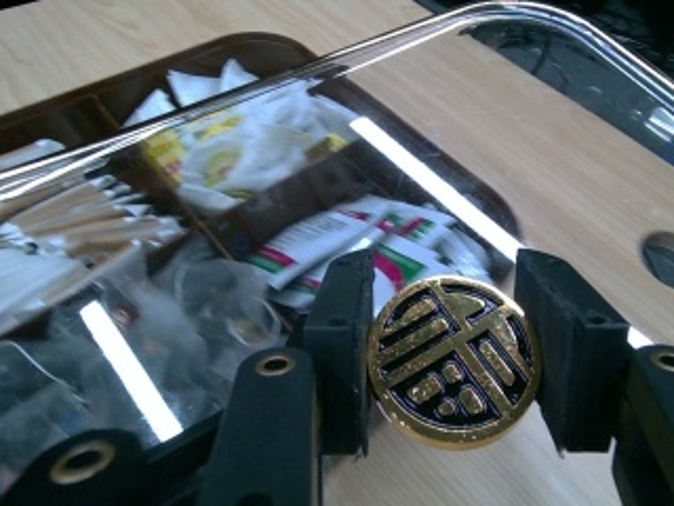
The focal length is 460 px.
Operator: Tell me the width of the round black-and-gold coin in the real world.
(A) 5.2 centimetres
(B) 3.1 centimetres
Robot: B
